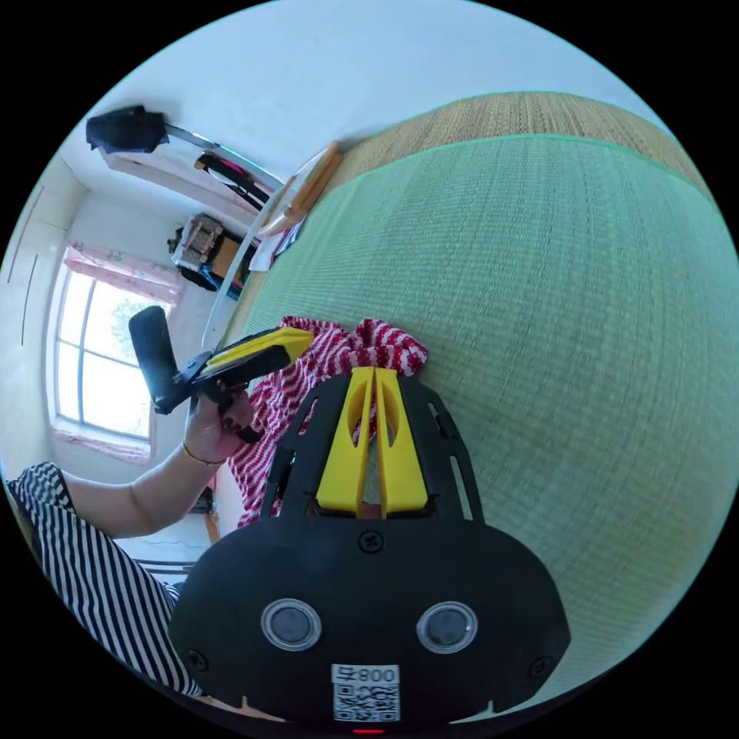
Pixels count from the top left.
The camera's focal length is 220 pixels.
> Compute the norm of the vector from the point at x=285, y=283 to the point at x=231, y=234. Use millimetres.
~2634 mm
> Compute the norm of the vector from the point at x=547, y=331 to the point at x=546, y=496. Use millimetres.
~132 mm
> Compute the norm of the vector from the point at x=476, y=372 to the point at x=357, y=279. Use millimetres.
~240 mm
